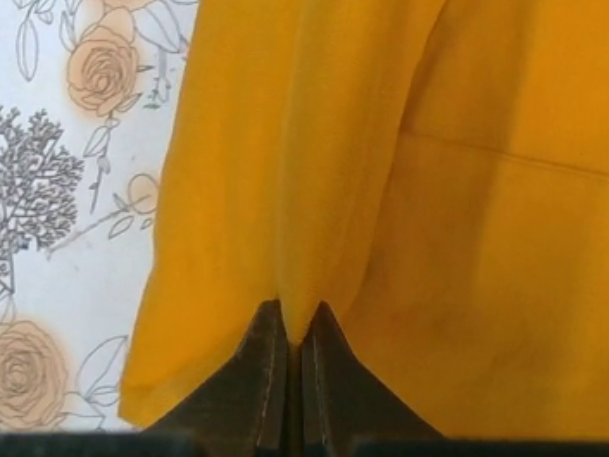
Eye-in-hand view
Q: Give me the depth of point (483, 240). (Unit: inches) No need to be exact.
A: Approx. 7 in.
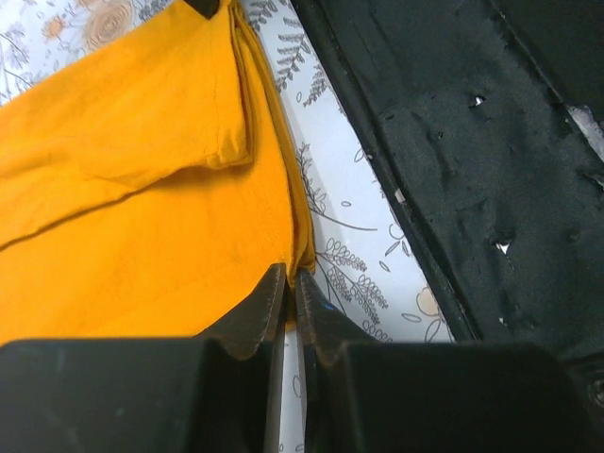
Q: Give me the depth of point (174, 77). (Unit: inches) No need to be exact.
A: Approx. 8 in.
